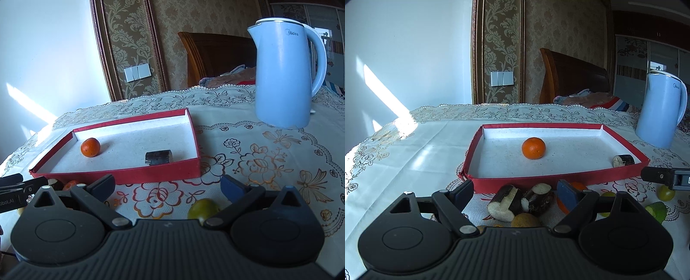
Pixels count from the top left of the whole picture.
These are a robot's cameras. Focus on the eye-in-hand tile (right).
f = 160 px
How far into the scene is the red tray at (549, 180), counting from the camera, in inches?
Estimated at 7.9 inches.
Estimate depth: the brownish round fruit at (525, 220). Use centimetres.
Depth: 14.9 centimetres.
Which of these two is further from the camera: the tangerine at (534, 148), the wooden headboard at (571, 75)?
That's the wooden headboard.
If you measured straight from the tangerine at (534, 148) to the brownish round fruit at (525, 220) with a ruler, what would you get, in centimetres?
Close to 15.0 centimetres.
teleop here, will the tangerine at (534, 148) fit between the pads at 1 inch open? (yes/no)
no
